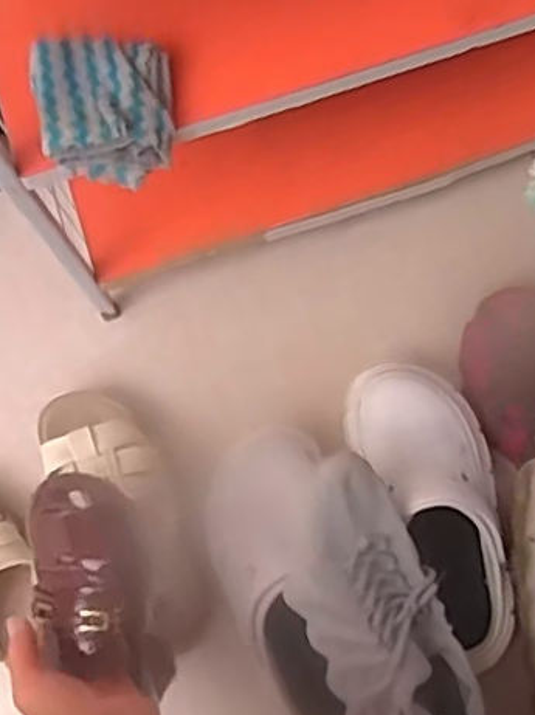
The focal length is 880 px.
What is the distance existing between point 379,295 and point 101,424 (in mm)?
288

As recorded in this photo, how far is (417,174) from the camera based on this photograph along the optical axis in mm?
820

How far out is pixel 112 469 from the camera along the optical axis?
753 millimetres

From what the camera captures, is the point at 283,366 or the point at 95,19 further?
the point at 283,366

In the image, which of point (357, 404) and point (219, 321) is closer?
point (357, 404)

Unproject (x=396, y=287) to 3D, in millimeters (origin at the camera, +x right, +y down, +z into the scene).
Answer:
(125, -68, 845)

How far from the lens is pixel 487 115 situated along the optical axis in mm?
791

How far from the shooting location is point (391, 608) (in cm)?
62.6

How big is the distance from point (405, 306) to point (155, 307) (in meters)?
0.241

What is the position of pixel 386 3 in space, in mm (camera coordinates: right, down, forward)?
(88, -260, 642)

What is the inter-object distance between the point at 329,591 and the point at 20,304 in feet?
1.432

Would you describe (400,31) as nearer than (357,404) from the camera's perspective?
Yes

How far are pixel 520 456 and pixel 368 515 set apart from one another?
0.188m

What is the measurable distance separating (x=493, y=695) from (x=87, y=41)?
1.940 feet

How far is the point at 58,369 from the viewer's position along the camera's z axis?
849 mm

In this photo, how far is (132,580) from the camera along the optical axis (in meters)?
0.587

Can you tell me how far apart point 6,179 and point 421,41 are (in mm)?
314

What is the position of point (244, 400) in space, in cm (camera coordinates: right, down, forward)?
(-2.2, 4.1, 83.3)

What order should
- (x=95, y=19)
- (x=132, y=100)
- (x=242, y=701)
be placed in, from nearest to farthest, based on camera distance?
(x=132, y=100), (x=95, y=19), (x=242, y=701)

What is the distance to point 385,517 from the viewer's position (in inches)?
25.45

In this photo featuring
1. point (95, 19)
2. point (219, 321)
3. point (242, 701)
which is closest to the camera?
point (95, 19)

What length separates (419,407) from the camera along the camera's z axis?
2.399ft

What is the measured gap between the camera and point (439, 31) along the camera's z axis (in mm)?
638
